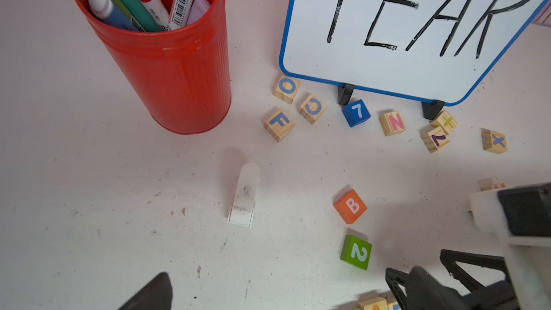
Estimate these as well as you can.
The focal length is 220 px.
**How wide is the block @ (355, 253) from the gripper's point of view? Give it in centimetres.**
Best guess: 3.3 centimetres.

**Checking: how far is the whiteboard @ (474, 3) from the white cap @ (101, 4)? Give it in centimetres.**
It's about 38.2 centimetres.

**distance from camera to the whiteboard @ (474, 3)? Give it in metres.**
About 0.267 metres.

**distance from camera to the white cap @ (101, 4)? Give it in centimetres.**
16.2 centimetres from the camera.

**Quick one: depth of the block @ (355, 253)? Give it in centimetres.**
27.0 centimetres, roughly.

